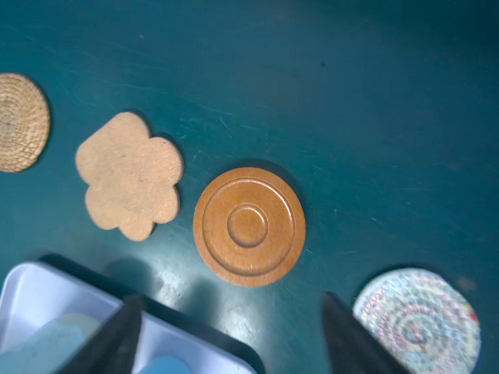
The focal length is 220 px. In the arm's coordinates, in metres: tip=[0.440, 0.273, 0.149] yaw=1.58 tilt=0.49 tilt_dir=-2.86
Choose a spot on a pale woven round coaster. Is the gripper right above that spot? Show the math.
Pale woven round coaster: at (8, 113)
Spot straight below the gripper: (242, 235)
Offset right in the image ≈ -0.272 m
Offset up in the image ≈ 0.124 m
Image right, in the arm's axes = (cos(yaw), sin(yaw)) = (cos(1.58), sin(1.58)) = (-0.009, 1.000)
Image up, in the arm's axes = (-sin(yaw), cos(yaw)) = (-1.000, -0.009)
Move = offset right * image right + offset up * image up = -0.272 * (-0.009, 1.000) + 0.124 * (-1.000, -0.009) = (-0.122, -0.273) m
Target = tip + move = (0.440, 0.273) + (-0.122, -0.273) = (0.318, 0.000) m
Length of the move = sqrt((-0.122)^2 + (-0.273)^2) = 0.299 m
Lined up (within 0.02 m)? 0.299 >= 0.02, so no
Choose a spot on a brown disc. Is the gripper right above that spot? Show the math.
Brown disc: at (249, 219)
Spot straight below the gripper: (242, 235)
Offset right in the image ≈ 0.007 m
Offset up in the image ≈ 0.015 m
Image right, in the arm's axes = (cos(yaw), sin(yaw)) = (cos(1.58), sin(1.58)) = (-0.009, 1.000)
Image up, in the arm's axes = (-sin(yaw), cos(yaw)) = (-1.000, -0.009)
Move = offset right * image right + offset up * image up = 0.007 * (-0.009, 1.000) + 0.015 * (-1.000, -0.009) = (-0.015, 0.007) m
Target = tip + move = (0.440, 0.273) + (-0.015, 0.007) = (0.425, 0.280) m
Length of the move = sqrt((-0.015)^2 + 0.007^2) = 0.017 m
Lined up (within 0.02 m)? 0.017 < 0.02, so yes
